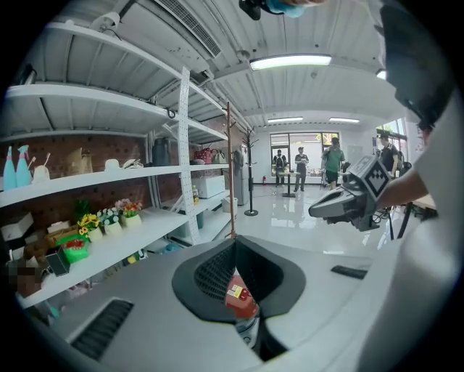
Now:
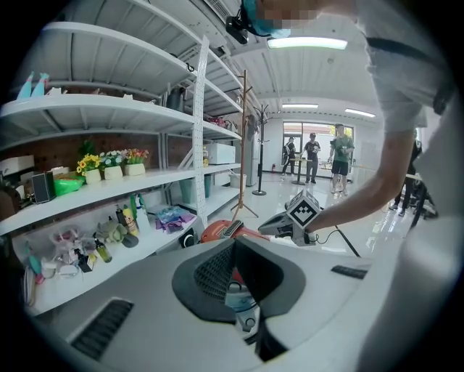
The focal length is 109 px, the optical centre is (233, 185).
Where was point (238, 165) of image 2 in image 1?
[228, 192]
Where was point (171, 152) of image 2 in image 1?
[162, 187]
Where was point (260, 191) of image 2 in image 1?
[252, 211]
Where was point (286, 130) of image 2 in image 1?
[273, 142]
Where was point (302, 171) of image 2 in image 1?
[292, 181]
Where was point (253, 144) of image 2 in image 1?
[241, 165]
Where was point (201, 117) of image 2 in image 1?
[187, 163]
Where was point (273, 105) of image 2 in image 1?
[259, 120]
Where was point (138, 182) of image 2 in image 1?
[139, 243]
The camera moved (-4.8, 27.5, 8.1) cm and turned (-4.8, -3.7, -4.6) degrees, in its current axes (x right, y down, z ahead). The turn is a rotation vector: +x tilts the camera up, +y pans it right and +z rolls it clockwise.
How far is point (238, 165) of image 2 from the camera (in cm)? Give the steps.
Match in image 1: (228, 192)
Lens distortion: small
Without the rotation = (228, 192) rotated by (4.8, 3.7, 4.6) degrees = (235, 183)
Shift in y = 183 − 165 = 18 px
Pixels from centre = 183 − 185 = -2 px
Depth = (focal length × move down − pixels from centre × move ahead) / shift = (109 × 27.5 − (-2) × 8.1) / 18 = (2997.5 − (-16.2)) / 18 = 3013.7 / 18 = 167.4 cm
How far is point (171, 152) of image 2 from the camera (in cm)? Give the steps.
Match in image 1: (162, 187)
Lens distortion: too large to triangulate
Depth by eye ≈ 127.0 cm
